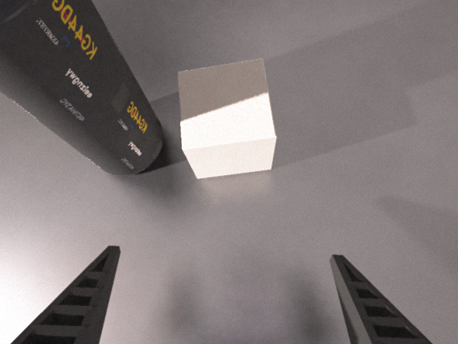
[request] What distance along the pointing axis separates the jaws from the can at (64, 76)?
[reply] 3.5 centimeters
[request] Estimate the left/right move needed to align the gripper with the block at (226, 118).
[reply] Right by 0.1 centimeters
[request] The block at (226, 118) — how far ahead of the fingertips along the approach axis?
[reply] 6.8 centimeters
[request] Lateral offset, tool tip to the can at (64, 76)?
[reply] Left by 6.2 centimeters
